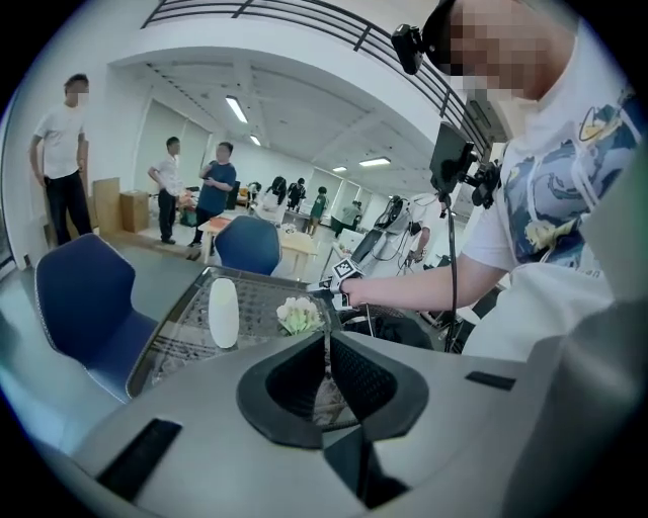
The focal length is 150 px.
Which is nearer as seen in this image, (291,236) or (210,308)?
(210,308)

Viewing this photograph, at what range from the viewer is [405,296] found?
1.256 ft

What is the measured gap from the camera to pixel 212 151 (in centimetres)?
421.9

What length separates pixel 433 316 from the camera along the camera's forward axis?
210.0cm

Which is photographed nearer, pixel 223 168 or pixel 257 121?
pixel 223 168

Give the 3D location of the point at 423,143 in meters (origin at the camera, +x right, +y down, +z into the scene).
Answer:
(1.416, -1.665, 1.684)

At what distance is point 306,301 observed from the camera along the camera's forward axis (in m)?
0.545

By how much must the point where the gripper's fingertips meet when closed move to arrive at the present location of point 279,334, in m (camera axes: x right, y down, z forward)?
(-0.161, 0.204, 0.360)

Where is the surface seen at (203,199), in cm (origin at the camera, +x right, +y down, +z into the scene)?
(-182.1, -86.2, 183.5)

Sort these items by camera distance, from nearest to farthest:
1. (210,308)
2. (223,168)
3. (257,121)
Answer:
(210,308), (223,168), (257,121)

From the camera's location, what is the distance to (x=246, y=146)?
457.1 cm

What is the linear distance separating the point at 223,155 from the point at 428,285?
261.6 centimetres

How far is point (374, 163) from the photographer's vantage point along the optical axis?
3.136m

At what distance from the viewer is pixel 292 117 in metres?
2.660

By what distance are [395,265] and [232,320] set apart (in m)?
1.356

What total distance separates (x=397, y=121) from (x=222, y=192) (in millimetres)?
2605

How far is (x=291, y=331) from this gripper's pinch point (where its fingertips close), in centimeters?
42.2

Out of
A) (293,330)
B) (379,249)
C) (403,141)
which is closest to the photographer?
(293,330)

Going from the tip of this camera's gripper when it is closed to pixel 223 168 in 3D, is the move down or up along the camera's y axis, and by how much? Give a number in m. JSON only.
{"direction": "up", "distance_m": 1.319}

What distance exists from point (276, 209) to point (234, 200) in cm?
401.1

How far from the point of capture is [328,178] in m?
4.994

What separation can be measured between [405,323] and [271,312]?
69.1 cm

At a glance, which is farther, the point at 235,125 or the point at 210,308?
the point at 235,125

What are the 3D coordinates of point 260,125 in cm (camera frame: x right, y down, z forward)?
(-188.2, -382.4, 341.7)

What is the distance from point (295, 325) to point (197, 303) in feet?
1.160

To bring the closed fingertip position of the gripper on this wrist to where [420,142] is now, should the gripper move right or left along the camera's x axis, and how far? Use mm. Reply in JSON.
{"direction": "right", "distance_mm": 1375}

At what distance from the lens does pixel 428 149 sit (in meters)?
1.777
